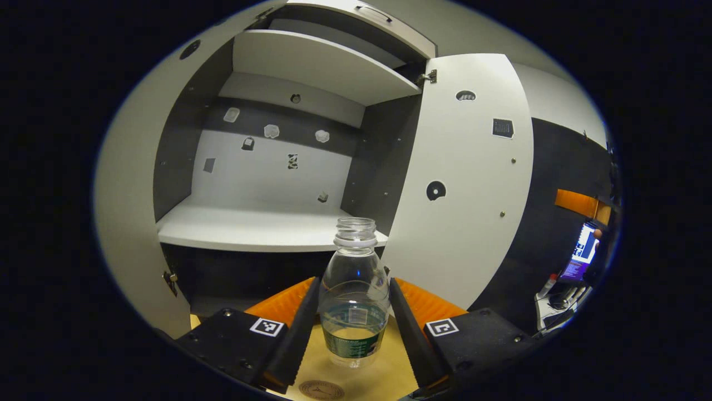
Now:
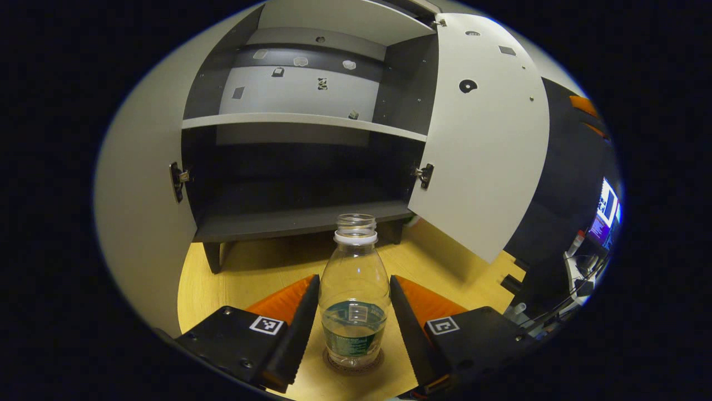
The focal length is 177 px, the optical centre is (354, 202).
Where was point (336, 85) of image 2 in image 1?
[306, 163]
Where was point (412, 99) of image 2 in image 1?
[380, 190]
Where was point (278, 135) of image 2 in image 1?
hidden
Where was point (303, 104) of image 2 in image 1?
[273, 185]
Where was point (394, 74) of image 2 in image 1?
[367, 152]
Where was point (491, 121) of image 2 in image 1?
[452, 239]
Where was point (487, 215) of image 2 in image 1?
hidden
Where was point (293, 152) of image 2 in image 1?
hidden
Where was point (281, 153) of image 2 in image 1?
hidden
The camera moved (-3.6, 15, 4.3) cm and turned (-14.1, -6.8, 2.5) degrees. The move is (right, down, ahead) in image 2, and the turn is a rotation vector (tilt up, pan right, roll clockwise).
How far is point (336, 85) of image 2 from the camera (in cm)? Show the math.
Match in image 1: (306, 163)
Lens distortion: too large to triangulate
Depth by eye ≈ 41.2 cm
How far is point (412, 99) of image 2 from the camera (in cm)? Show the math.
Match in image 1: (380, 190)
Lens distortion: too large to triangulate
Depth by eye ≈ 35.7 cm
